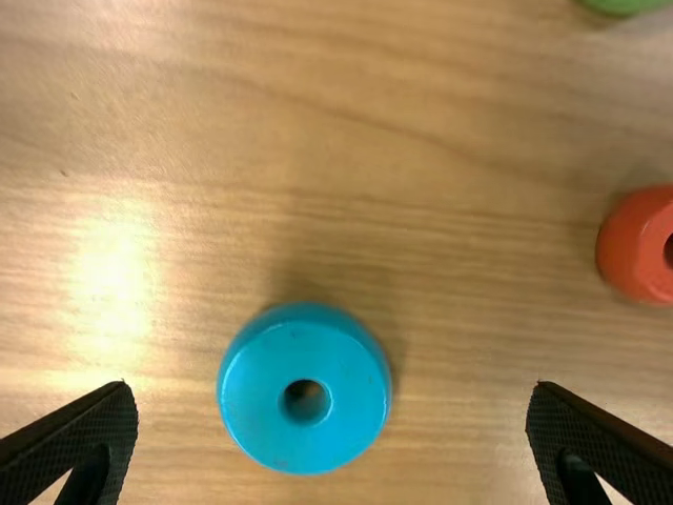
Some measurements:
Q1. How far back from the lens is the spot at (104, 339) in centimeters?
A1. 15.4

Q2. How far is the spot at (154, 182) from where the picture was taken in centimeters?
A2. 14.5

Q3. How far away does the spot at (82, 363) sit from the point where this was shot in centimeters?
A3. 15.5

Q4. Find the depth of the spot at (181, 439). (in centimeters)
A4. 16.2

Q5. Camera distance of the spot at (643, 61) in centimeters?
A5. 14.7

